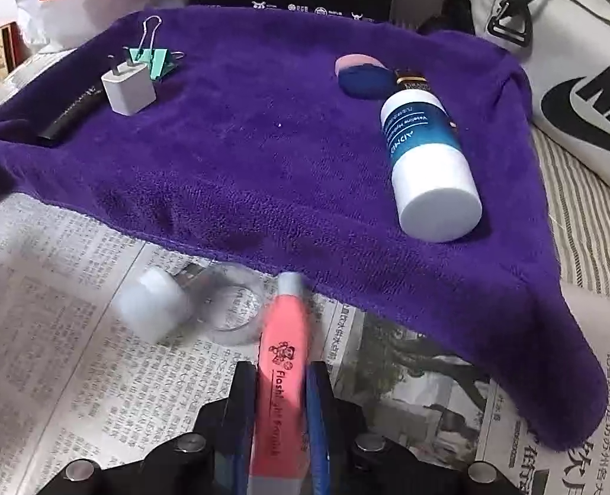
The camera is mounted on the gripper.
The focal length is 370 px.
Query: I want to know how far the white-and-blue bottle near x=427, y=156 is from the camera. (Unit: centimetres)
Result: 14.1 centimetres.
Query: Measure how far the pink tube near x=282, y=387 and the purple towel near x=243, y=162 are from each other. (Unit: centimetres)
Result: 11.7 centimetres.
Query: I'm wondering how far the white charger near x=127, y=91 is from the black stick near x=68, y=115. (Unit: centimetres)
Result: 4.9 centimetres.
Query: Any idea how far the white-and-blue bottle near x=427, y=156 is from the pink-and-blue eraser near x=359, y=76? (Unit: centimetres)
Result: 10.6 centimetres.
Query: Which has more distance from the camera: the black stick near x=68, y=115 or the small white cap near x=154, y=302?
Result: The black stick.
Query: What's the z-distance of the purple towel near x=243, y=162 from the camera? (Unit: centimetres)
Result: 18.3 centimetres.
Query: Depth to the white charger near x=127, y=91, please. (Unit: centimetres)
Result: 19.9 centimetres.
